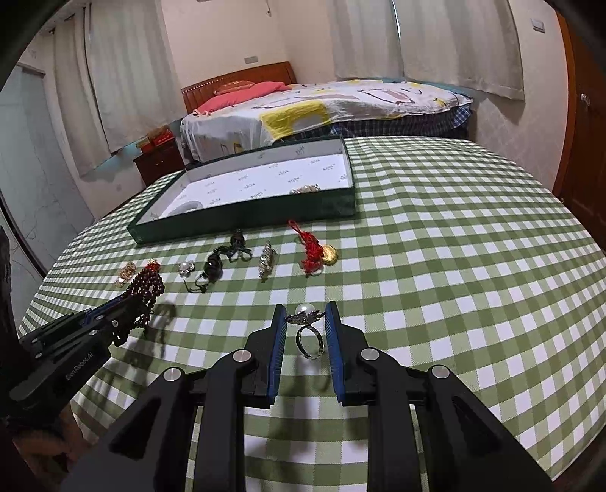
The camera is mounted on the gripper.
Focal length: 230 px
Distance of the spot at x=346, y=185 from the lens? Report lengths in centimeters. Answer: Approximately 29.2cm
the spot at x=208, y=284 further from lens than the spot at x=440, y=301 Answer: Yep
How much deeper does the spot at x=374, y=108 sit in the image than the spot at x=359, y=246? Report lengths in centimeters. Answer: Approximately 49.0cm
